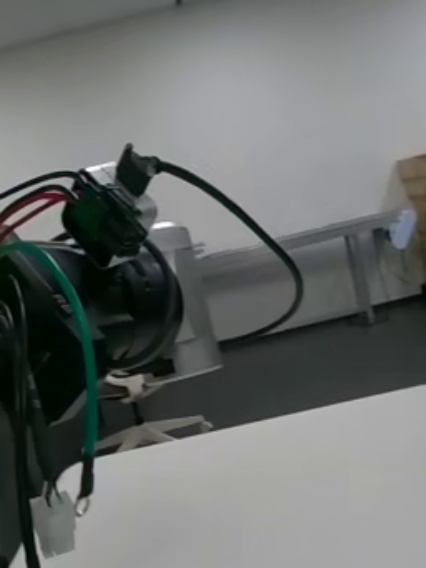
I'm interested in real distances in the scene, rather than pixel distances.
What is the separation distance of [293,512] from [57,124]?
15.246ft

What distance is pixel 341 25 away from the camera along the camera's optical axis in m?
5.053

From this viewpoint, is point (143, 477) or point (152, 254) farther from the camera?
point (143, 477)

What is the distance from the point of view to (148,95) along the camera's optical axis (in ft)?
16.533

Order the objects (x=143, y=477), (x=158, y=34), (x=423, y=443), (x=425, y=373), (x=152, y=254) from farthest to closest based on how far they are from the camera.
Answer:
(x=158, y=34) → (x=425, y=373) → (x=143, y=477) → (x=423, y=443) → (x=152, y=254)

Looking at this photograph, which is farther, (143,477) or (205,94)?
(205,94)

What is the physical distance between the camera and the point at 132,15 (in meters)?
4.992

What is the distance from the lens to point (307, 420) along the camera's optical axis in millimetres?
1160

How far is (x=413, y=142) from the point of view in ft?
16.930

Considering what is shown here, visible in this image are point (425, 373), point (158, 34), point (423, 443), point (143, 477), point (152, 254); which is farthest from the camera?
point (158, 34)

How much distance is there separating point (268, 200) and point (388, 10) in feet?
5.417

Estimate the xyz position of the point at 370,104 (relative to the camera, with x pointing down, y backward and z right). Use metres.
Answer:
(-1.358, -5.103, 1.191)

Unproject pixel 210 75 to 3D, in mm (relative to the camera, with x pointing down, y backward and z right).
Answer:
(-1557, -5042, -21)

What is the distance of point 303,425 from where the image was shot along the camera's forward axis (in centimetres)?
114.5

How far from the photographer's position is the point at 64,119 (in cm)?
503.3

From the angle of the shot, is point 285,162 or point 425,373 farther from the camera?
point 285,162

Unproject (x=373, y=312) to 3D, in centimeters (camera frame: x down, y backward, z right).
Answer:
(24.0, -546.4, 133.0)

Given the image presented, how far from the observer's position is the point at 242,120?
506.9 cm

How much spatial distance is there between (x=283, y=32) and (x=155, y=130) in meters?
1.200

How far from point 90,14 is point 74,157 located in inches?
39.91

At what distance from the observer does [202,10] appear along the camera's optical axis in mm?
5019

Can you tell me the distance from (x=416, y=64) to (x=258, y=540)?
4973 mm

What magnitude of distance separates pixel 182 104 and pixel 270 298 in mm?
1645
